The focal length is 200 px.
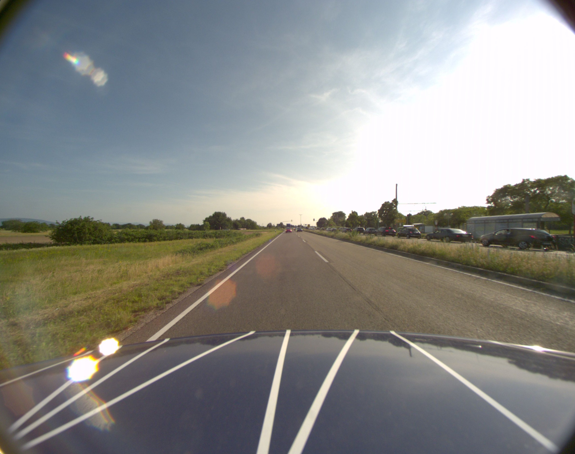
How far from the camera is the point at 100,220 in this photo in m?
31.2

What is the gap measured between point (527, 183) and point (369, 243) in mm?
38379

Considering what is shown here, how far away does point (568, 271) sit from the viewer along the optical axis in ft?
14.6

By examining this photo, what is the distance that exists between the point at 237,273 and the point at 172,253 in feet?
45.7

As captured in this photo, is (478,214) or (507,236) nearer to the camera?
(507,236)

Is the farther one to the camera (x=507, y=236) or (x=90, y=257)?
(x=90, y=257)

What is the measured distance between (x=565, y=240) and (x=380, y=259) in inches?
588

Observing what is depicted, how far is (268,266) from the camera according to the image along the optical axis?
8.80 meters

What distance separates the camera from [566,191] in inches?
1159

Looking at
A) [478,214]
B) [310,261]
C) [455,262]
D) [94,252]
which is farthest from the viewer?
[478,214]

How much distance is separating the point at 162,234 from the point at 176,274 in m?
30.9

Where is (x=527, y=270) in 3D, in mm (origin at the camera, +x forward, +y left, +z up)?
(5213, -6175, -1065)

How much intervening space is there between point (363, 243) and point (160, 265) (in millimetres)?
13662

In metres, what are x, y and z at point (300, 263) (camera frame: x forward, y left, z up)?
(9.39, -0.57, -1.58)

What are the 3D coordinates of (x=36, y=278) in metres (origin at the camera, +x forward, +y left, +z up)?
(10.43, 13.02, -2.53)

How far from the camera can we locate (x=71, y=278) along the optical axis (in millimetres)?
10014

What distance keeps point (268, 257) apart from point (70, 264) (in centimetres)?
1288

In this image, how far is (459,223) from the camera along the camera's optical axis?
6203cm

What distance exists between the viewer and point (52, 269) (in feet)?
38.0

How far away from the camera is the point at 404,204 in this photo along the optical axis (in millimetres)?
46416

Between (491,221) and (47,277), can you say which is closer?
(47,277)

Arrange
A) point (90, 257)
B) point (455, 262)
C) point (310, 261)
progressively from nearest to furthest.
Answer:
point (455, 262) < point (310, 261) < point (90, 257)

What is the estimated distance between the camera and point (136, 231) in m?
33.5
